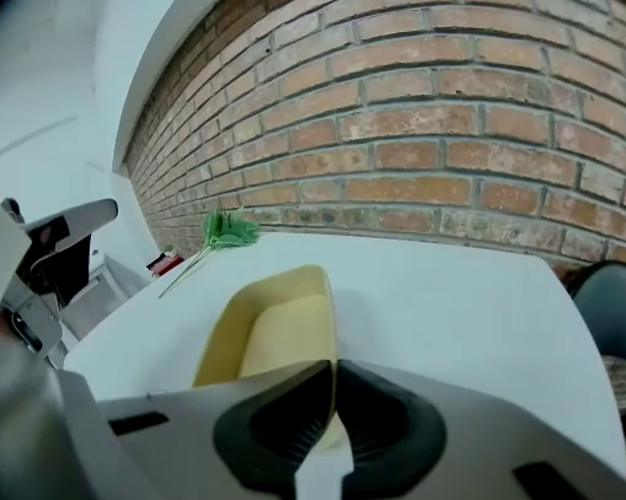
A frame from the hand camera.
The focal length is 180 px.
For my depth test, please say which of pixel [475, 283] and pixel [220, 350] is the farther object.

pixel [475, 283]

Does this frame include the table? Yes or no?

yes

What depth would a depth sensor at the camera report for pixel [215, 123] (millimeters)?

472

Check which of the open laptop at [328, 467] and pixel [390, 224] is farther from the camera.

open laptop not visible

